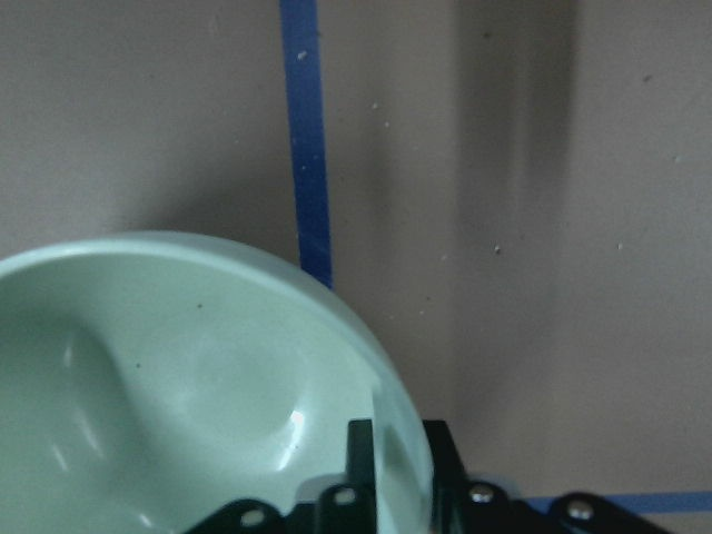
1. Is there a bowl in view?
Yes
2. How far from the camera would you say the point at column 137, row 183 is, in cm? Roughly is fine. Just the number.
16
